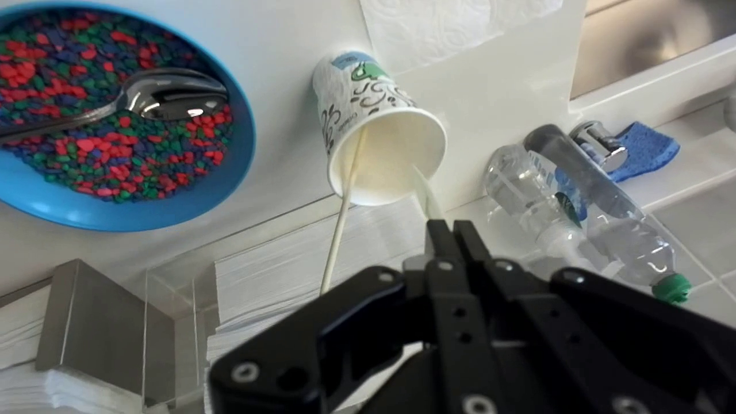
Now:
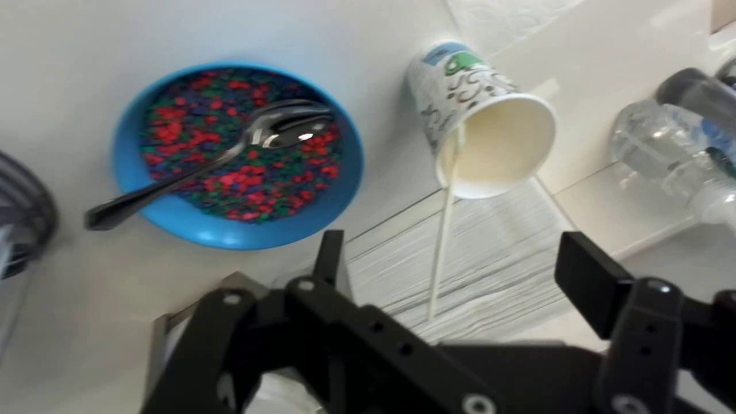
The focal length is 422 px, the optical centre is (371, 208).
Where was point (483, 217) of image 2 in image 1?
[366, 229]
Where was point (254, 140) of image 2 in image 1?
[129, 105]
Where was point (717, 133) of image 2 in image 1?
[566, 181]
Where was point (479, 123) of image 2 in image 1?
[377, 134]
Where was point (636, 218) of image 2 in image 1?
[495, 248]
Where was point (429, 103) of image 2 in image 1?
[332, 104]
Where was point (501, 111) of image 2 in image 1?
[399, 123]
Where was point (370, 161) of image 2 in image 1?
[260, 155]
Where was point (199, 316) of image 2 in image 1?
on the gripper
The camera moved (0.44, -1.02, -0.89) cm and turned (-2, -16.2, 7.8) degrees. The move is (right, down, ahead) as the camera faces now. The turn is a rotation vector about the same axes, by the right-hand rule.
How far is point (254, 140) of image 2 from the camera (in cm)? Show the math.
Match in image 1: (129, 105)
Lens distortion: small
With the camera's turn undone = (129, 105) rotated by (2, 16.2, -7.8) degrees = (256, 124)
Parallax in y = 124 - 140 = -16 px
Pixels from centre = 124 - 208 = -84 px
Depth = (focal length * move down - pixels from centre * move ahead) / parallax = (422 * (-1.02) - (-84) * (-0.89)) / (-16) = (-430.44 - 74.76) / (-16) = -505.2 / (-16) = 31.6 cm
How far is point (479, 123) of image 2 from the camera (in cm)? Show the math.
Match in image 1: (377, 134)
Lens distortion: small
With the camera's turn undone = (377, 134) rotated by (2, 16.2, -7.8) degrees = (488, 107)
Parallax in y = 107 - 123 = -16 px
Pixels from centre = 107 - 208 = -101 px
Depth = (focal length * move down - pixels from centre * move ahead) / parallax = (422 * (-1.02) - (-101) * (-0.89)) / (-16) = (-430.44 - 89.89) / (-16) = -520.33 / (-16) = 32.5 cm
